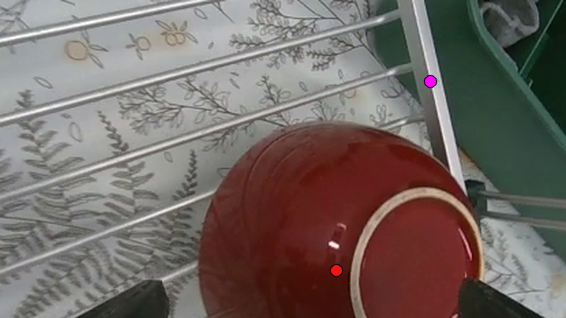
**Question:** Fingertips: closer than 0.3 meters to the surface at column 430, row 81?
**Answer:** Yes.

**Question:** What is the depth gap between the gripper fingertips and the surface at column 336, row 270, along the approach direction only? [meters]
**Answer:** Approx. 0.013 meters.

